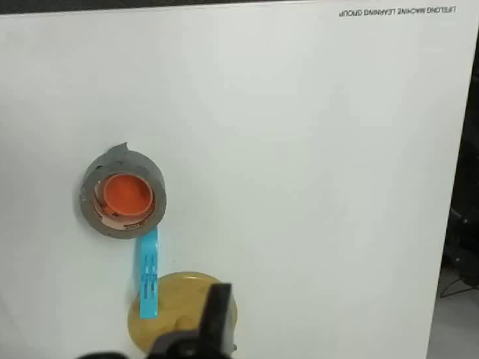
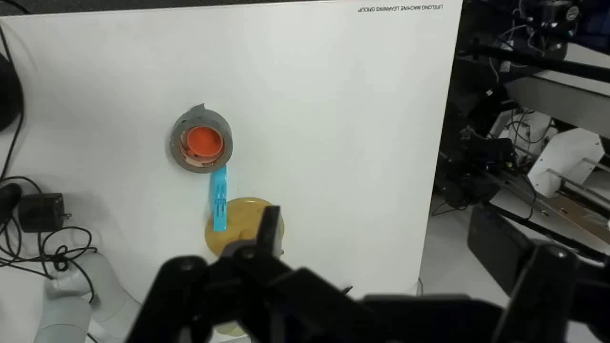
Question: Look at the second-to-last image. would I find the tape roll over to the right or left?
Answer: left

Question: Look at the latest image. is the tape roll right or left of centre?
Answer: left

